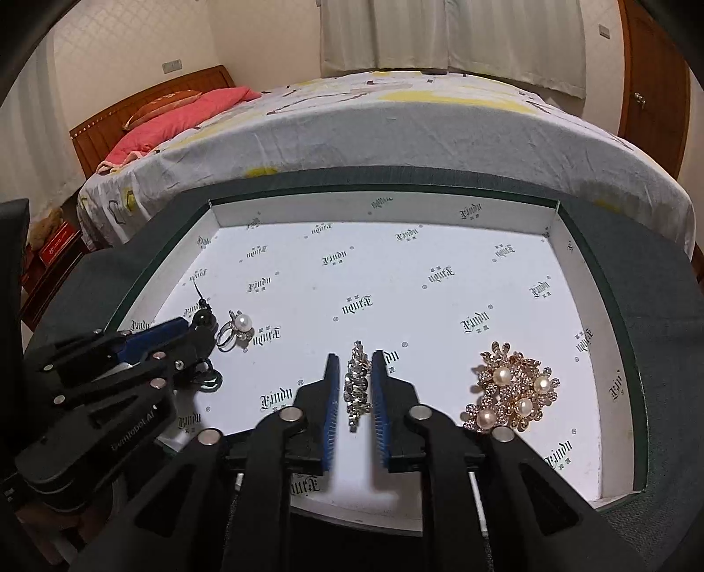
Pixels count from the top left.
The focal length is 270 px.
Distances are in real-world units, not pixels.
Going straight from the spot at pixel [362, 242] to the spot at pixel [198, 406] covers 6.4 in.
Going straight from the spot at pixel [316, 491] to the spot at pixel [311, 258] covers 6.1 in.
Going straight from the spot at pixel [163, 114] to the spot at pixel [312, 419] covers 56.7 in.
Relative to the camera, the spot at pixel [311, 258] sits at a depth of 7.9 in.
The camera is separated from the spot at pixel [425, 204] by 7.8 in.
The estimated depth of the spot at pixel [163, 114] from the camera is 31.3 in.
